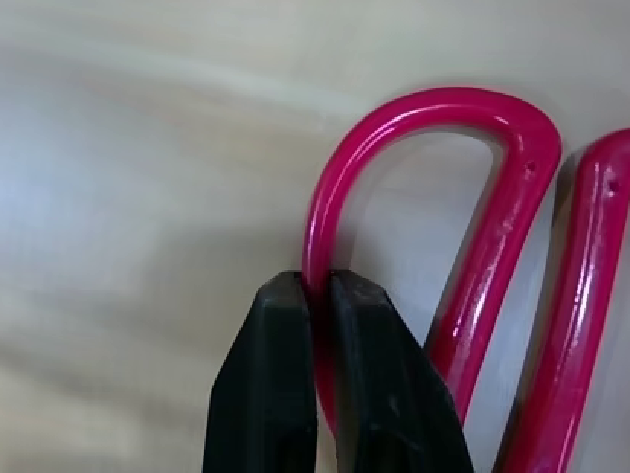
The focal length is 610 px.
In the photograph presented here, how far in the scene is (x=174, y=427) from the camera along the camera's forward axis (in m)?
0.12

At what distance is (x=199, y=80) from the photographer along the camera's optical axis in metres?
0.13

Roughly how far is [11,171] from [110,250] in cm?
3.1

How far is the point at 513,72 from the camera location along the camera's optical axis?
12.8 centimetres

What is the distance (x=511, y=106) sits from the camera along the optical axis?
121 mm

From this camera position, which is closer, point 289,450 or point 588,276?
point 289,450

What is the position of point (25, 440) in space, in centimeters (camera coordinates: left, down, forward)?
(6.1, 4.3, 12.1)

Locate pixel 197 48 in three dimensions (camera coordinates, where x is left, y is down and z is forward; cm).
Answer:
(2.6, -4.2, 13.4)

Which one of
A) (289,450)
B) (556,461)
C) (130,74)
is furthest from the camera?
(130,74)

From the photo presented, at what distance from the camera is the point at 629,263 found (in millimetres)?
119

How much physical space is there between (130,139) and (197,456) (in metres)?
0.07

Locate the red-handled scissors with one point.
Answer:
[581, 295]

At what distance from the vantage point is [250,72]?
0.433 feet

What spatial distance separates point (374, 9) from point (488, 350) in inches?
2.96

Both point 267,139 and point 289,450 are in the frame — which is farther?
point 267,139

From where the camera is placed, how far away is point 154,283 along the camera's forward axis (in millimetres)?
125

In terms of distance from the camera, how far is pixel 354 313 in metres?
0.10

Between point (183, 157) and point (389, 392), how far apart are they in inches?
2.84
